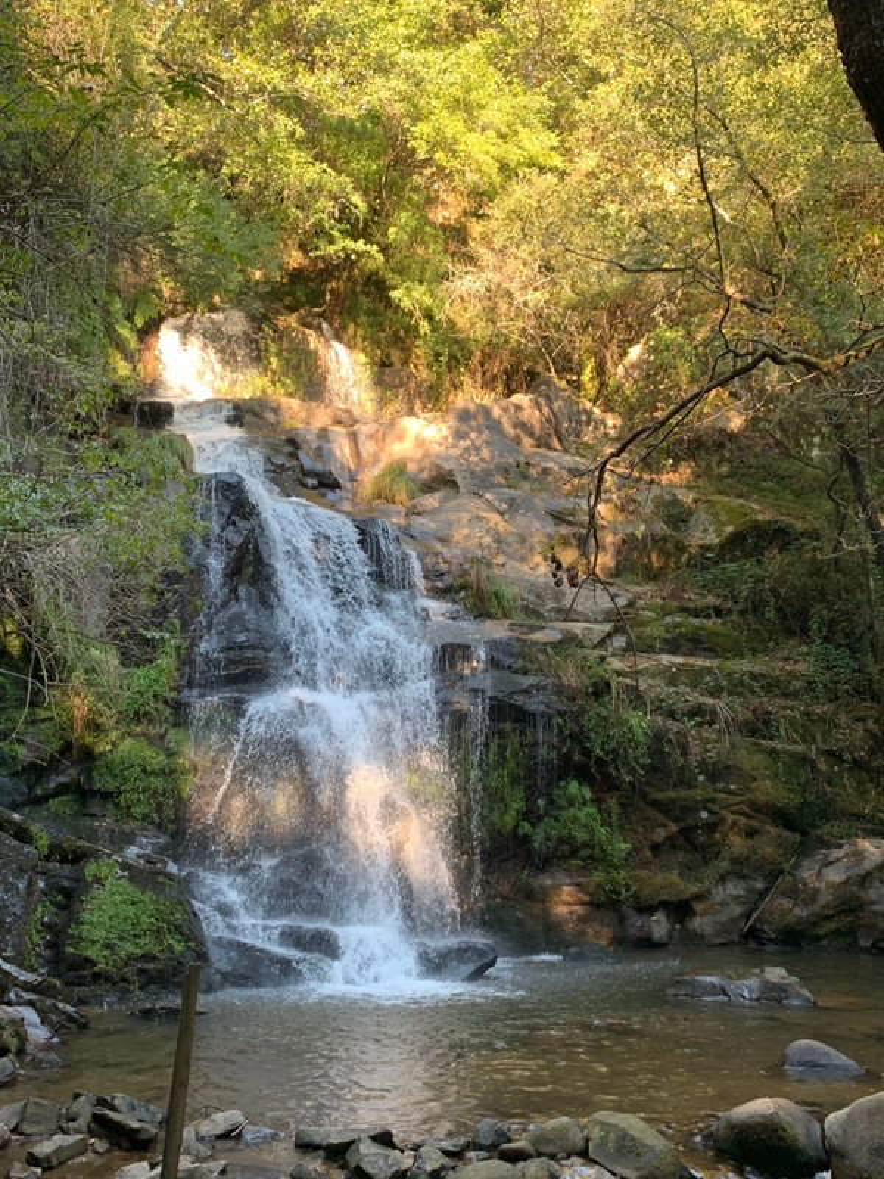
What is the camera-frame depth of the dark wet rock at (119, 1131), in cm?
536.3
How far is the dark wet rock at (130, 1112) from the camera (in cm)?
560.9
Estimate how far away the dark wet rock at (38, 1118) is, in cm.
547.7
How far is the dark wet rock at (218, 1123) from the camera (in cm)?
563.7
